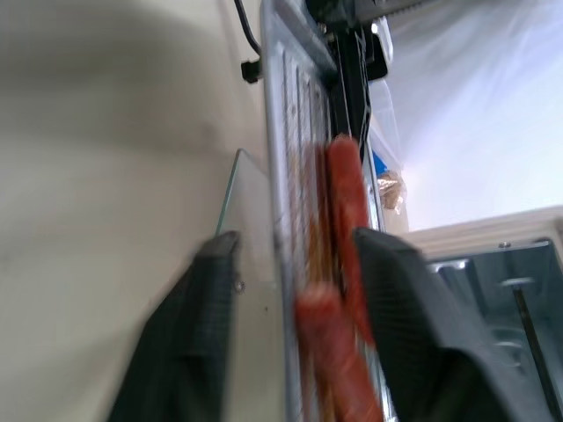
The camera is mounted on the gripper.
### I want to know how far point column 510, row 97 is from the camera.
77.2cm

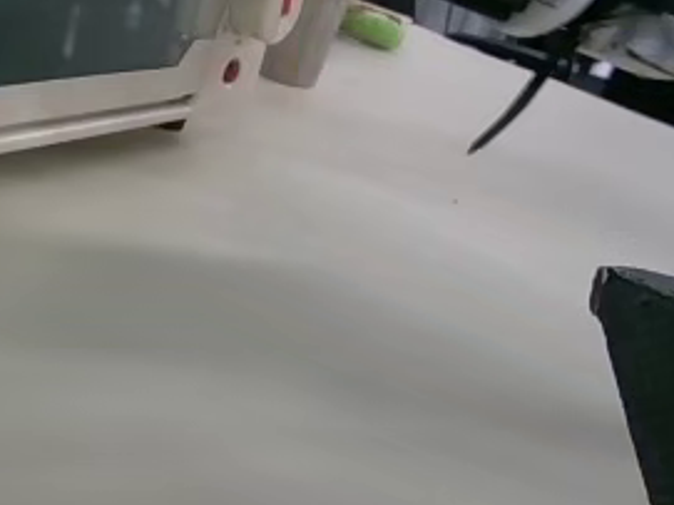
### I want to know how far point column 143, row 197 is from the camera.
41.7cm

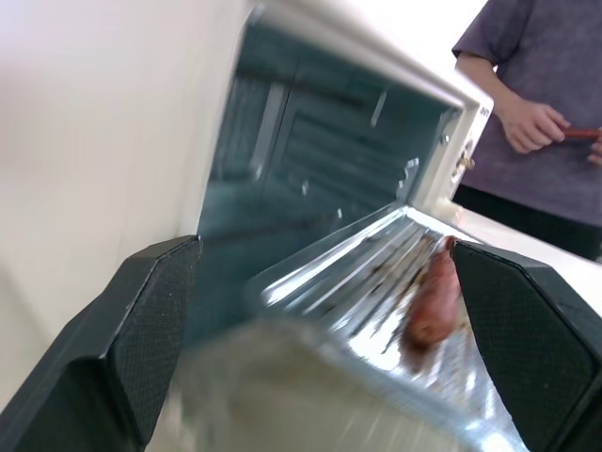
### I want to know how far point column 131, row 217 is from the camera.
11.4cm

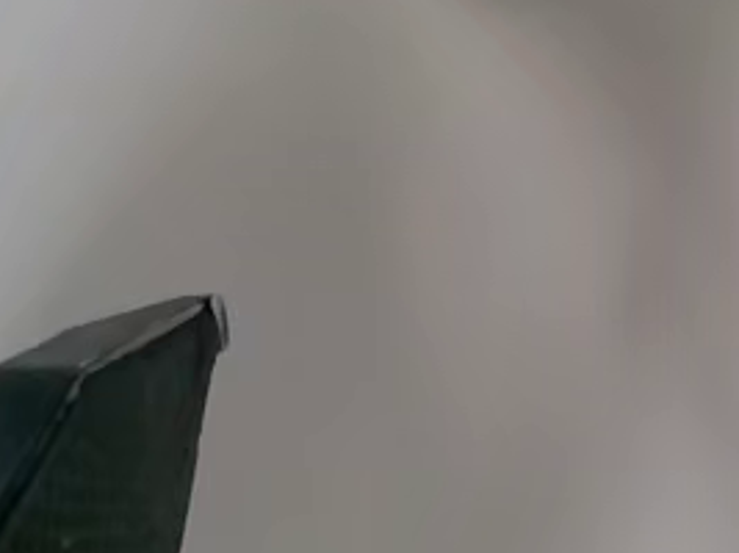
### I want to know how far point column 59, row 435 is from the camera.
7.3cm

